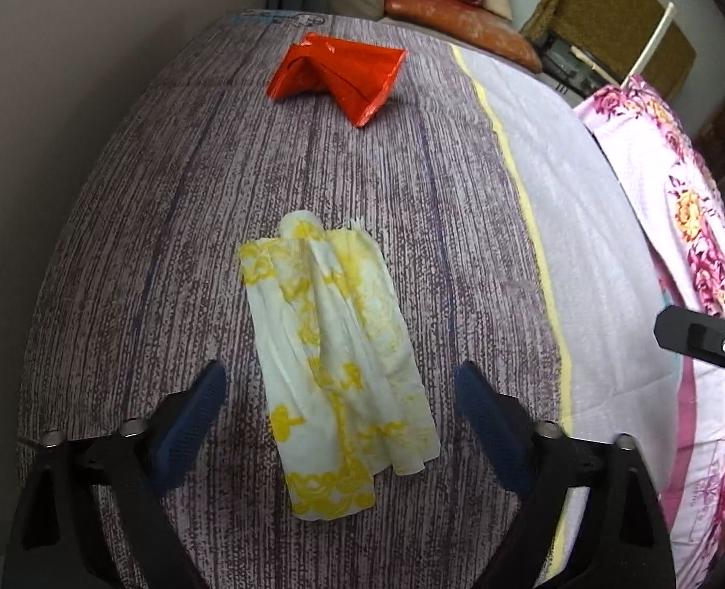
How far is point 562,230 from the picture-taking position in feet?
0.74

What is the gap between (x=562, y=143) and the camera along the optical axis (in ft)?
0.98

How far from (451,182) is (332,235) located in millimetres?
105

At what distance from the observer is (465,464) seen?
13.8cm

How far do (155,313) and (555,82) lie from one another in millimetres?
1734

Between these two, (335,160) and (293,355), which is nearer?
(293,355)

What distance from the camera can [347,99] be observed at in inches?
7.60

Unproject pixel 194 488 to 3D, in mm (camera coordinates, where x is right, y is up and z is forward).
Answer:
(-73, -88, 104)

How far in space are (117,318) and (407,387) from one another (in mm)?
147

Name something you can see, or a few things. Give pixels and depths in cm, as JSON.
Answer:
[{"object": "crumpled red wrapper", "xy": [343, 73], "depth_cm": 18.1}]

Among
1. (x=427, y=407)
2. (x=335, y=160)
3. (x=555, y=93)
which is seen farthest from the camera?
(x=555, y=93)

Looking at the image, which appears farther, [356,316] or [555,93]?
[555,93]

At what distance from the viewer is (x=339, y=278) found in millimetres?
137

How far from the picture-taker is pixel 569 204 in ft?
0.80

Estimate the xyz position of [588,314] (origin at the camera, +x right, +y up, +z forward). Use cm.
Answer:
(17.9, -1.7, 19.9)

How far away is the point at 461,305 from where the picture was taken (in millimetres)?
171

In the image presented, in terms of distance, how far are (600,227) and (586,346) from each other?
150mm

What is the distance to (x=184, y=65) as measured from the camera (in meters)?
0.20
